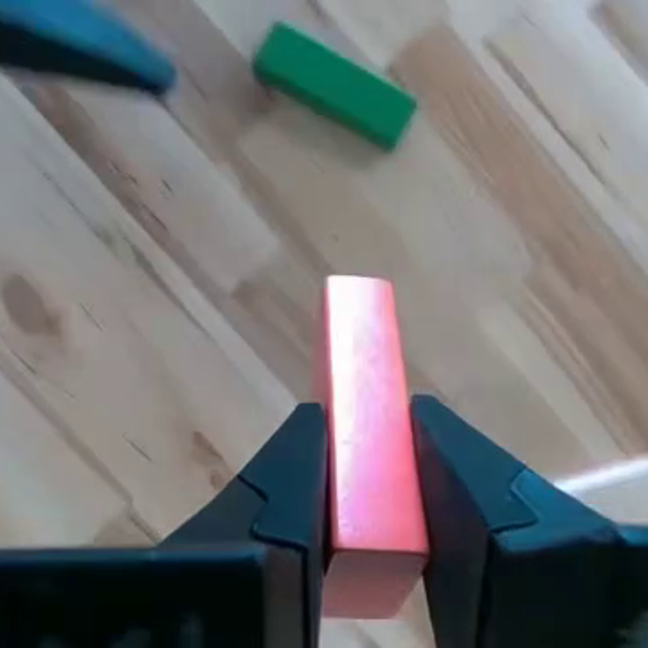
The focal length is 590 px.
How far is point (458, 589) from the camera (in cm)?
6.9
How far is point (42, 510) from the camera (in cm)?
27.6
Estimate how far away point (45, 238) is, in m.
0.273
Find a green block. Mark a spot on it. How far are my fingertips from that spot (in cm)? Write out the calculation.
Where the fingertips would meet: at (363, 423), depth ≈ 10.9 cm
Green block: at (344, 92), depth ≈ 26.0 cm
Forward = object depth - fingertip depth = 26.0 - 10.9 = 15.1 cm
Right of the fingertips ≈ 0.6 cm
Down from the fingertips ≈ -12.2 cm
Distance = √(forward² + right² + down²) = √(15.1² + 0.6² + (-12.2)²) = 19.4 cm
